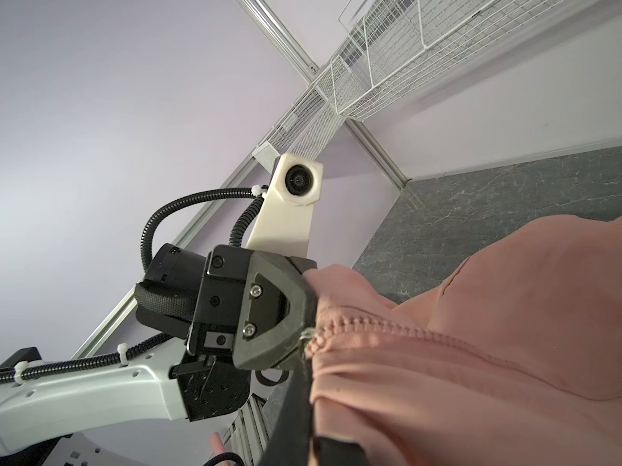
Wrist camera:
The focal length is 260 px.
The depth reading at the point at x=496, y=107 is 0.498 metres.
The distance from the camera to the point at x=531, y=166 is 0.488 metres.
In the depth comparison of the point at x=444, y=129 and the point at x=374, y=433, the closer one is the point at x=374, y=433.
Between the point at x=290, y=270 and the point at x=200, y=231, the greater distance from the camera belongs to the point at x=200, y=231.
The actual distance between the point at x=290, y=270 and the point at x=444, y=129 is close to 0.623 metres.
